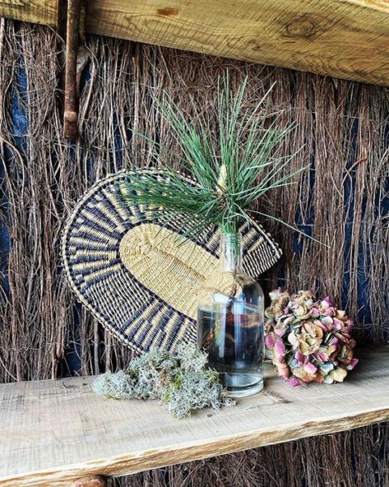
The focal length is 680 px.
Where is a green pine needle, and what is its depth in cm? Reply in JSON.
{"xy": [217, 165], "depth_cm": 93.6}
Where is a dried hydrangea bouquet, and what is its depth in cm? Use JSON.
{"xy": [309, 338], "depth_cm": 87.4}
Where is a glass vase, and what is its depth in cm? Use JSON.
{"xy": [232, 321], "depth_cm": 86.7}
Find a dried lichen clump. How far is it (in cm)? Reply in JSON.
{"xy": [167, 381], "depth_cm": 84.0}
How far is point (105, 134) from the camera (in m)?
0.958
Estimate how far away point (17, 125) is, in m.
0.920
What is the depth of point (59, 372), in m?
0.936
